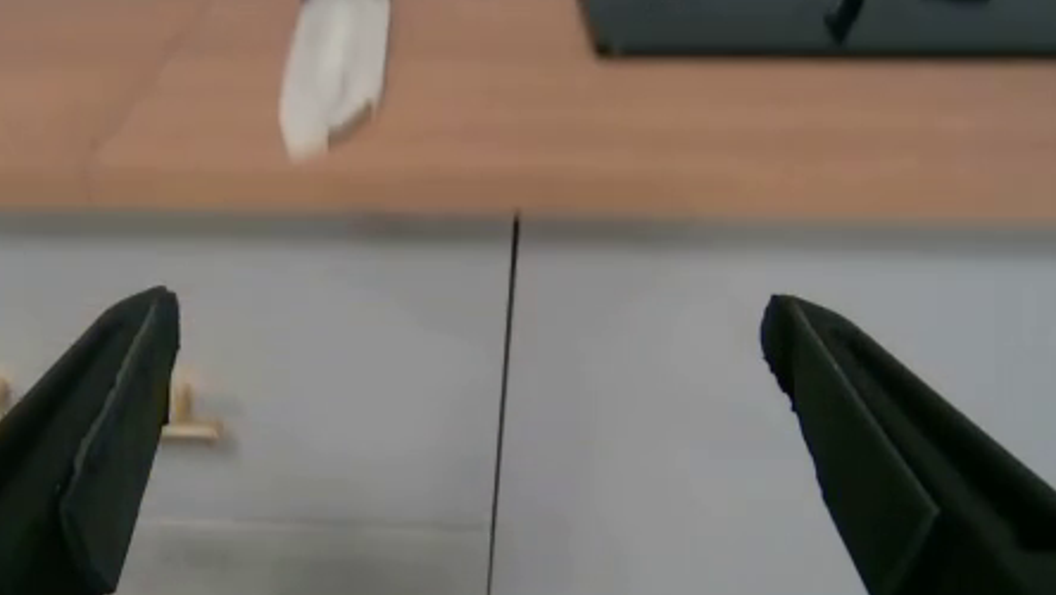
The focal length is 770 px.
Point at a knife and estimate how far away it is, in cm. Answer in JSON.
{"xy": [336, 51], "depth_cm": 29.9}
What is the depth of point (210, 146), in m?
0.278
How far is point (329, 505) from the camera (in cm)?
45.1
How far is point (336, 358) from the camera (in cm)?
35.2
